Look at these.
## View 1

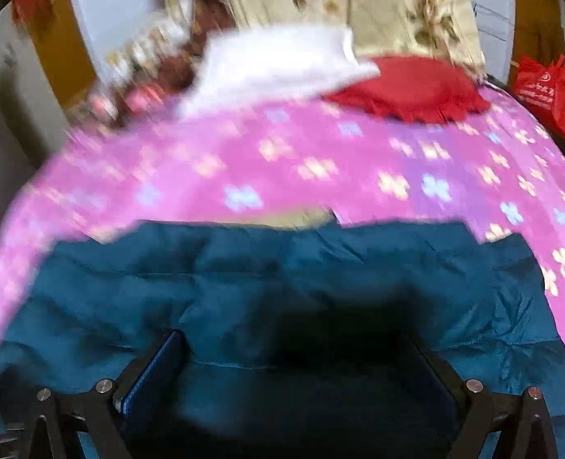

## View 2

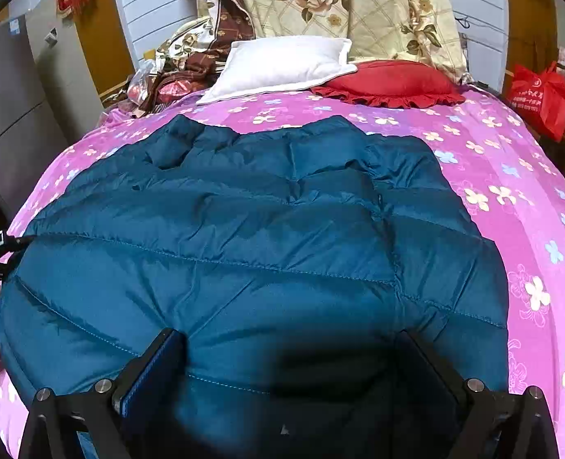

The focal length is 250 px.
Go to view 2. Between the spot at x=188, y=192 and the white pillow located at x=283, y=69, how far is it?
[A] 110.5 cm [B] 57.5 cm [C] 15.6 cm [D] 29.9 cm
B
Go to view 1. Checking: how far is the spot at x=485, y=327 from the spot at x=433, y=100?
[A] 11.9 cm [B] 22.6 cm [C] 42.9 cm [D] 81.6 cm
C
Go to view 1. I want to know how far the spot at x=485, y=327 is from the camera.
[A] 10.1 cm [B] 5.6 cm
A
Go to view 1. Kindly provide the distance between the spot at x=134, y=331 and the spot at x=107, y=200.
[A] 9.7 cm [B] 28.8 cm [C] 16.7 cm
B
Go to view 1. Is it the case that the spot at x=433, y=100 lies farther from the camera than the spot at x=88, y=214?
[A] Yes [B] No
A
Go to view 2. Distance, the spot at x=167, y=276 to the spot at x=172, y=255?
1.2 cm
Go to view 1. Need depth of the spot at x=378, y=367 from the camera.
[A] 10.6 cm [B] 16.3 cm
A
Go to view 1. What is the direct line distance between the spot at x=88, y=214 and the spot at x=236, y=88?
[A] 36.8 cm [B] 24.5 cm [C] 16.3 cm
A
